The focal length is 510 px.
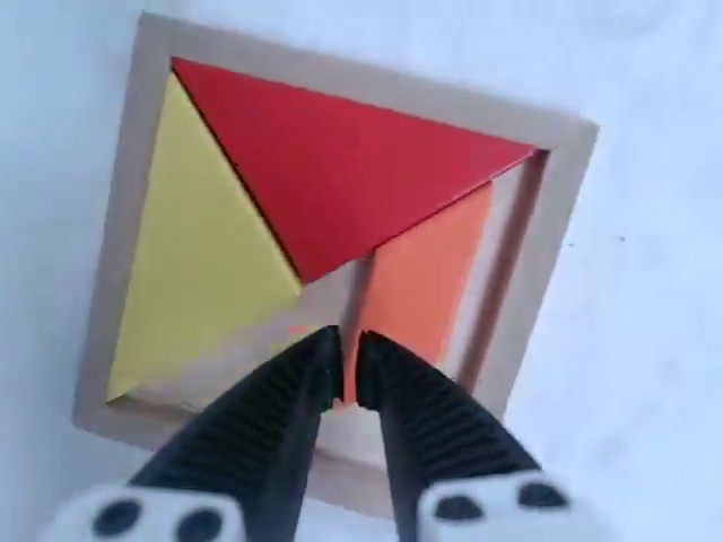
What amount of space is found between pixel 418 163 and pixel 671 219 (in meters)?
0.074

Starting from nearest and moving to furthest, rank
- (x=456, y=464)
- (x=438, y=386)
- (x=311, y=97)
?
(x=456, y=464), (x=438, y=386), (x=311, y=97)

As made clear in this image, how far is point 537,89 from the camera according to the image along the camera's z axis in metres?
0.145

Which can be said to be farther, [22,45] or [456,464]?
[22,45]

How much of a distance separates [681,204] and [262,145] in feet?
0.396

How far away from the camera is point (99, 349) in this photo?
0.167 meters

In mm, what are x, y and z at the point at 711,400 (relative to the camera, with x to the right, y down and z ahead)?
(108, 41, 155)

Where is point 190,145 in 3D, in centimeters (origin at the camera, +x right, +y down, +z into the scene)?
(-4.8, -3.4, 14.9)

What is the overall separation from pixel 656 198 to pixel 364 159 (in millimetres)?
84

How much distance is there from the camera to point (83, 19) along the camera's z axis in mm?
152

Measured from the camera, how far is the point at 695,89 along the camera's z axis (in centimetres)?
14.1

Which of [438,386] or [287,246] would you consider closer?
[438,386]

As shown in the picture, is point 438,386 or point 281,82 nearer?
point 438,386

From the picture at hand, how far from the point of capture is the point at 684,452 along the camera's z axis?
15.9 cm

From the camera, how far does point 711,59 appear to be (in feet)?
0.459

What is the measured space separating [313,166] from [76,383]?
0.355 ft

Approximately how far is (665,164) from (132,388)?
0.176 m

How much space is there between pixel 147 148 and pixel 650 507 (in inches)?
7.60

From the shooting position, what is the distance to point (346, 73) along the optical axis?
146 millimetres

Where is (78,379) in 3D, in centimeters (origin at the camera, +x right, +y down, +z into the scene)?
(-9.2, 3.9, 17.1)

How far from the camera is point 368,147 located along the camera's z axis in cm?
14.5

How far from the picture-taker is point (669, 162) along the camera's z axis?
145 mm

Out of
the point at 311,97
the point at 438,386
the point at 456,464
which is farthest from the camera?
the point at 311,97
